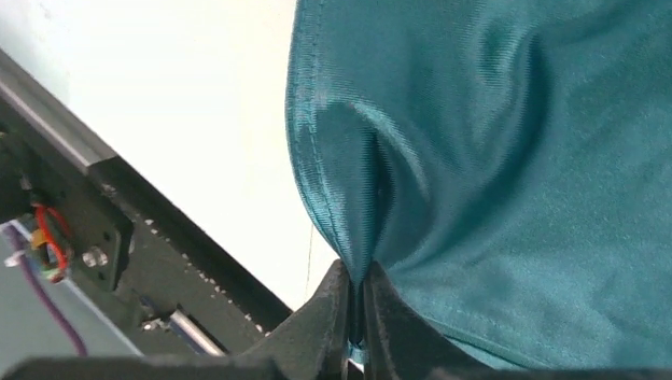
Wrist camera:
If I drew a straight line from the point at (177, 278) to the point at (194, 341), how long would it be in inches? Answer in JSON.
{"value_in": 1.8}
Is the gap between the camera and the point at (567, 306) smaller than 3 inches? Answer in JSON.
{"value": false}
So which is further, the point at (619, 118) or the point at (512, 317)? Answer in JSON.
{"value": "point at (512, 317)"}
